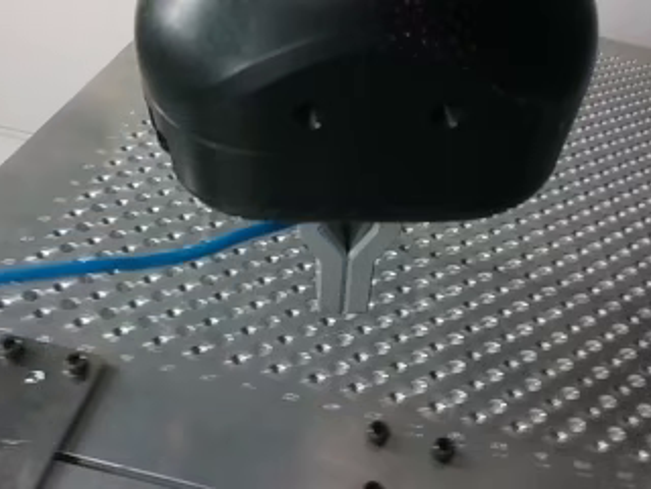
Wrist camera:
Input: Give me the range from the camera to the point at (29, 56).
Output: 57.2 in
Input: Depth comparison between the point at (568, 463) and the point at (163, 223): which is farther?
Output: The point at (163, 223)
Input: In terms of distance to the camera, which is greater: the point at (647, 282) or the point at (365, 382)?
Output: The point at (647, 282)
Input: What distance is the point at (106, 306) from the camera at?
Output: 12.3 in
Input: Taking 30 in as the threshold, is the point at (102, 170) beyond it from the camera?
Output: Nope
Input: how far is it the point at (568, 463) to the point at (365, 382)
Output: 3.9 in
